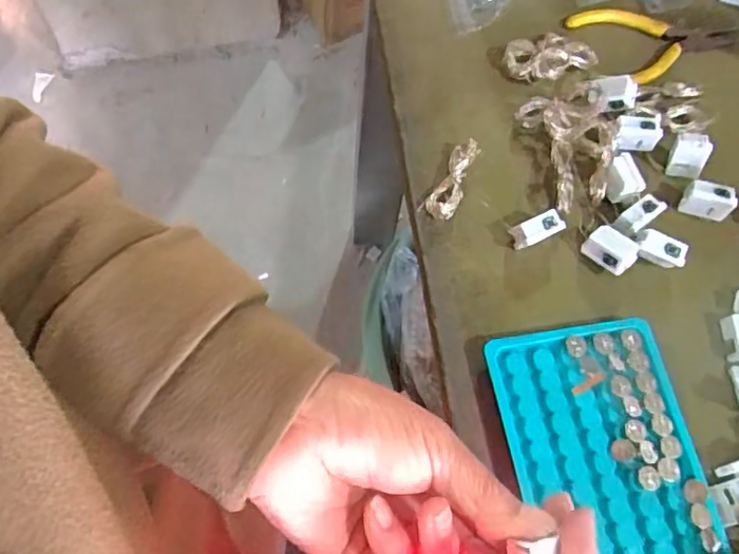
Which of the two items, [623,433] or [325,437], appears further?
[623,433]

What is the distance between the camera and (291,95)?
1170mm

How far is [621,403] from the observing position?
1.051ft

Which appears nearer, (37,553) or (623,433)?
(37,553)

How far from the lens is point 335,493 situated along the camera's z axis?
0.243 metres

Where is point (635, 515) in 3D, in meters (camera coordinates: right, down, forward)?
(0.132, 0.119, 0.306)

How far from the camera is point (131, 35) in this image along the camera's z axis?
114.5 centimetres

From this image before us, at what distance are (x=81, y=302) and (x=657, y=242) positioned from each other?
0.976 ft

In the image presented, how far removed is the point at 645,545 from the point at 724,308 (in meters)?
0.142

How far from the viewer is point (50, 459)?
18.0 cm

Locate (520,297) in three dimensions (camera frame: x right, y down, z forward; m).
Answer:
(0.087, 0.011, 0.352)

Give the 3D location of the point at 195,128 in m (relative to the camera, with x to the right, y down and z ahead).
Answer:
(-0.339, -0.291, 1.176)

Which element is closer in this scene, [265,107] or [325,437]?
[325,437]

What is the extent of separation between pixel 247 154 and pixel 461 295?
3.021 ft

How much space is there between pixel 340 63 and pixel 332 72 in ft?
0.083

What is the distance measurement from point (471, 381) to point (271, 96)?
3.147 ft

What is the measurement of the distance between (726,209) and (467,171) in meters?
0.154

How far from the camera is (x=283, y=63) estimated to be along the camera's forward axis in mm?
1284

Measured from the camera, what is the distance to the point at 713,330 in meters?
0.348

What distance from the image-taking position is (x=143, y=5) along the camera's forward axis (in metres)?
1.080

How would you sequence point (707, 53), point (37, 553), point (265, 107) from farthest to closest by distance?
point (265, 107), point (707, 53), point (37, 553)

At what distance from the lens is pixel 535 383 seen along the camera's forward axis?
0.326m

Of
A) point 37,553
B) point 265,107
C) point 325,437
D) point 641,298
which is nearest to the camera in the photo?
point 37,553
